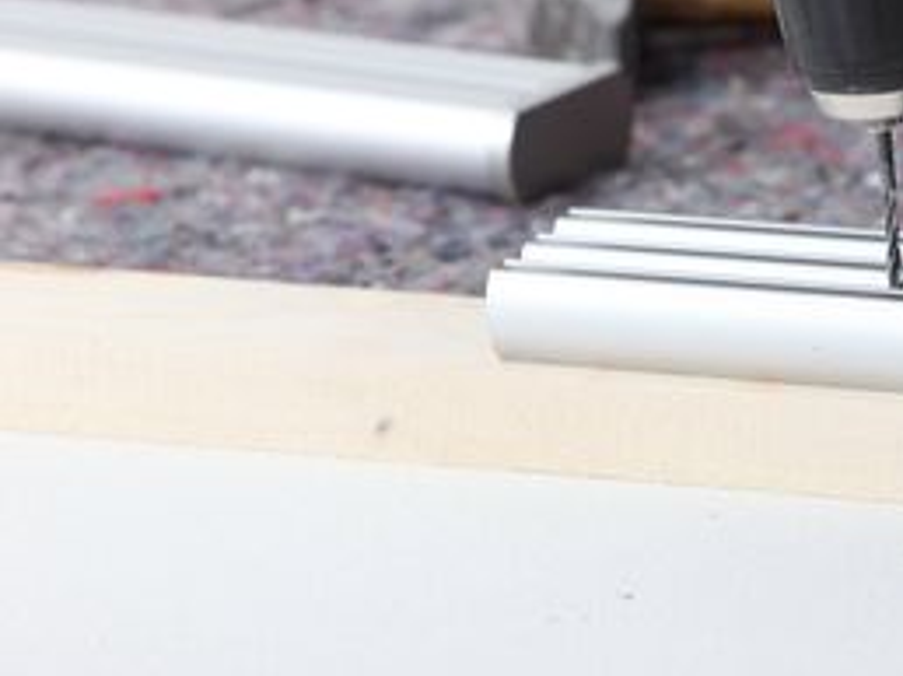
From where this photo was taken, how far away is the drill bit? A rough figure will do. 35 inches
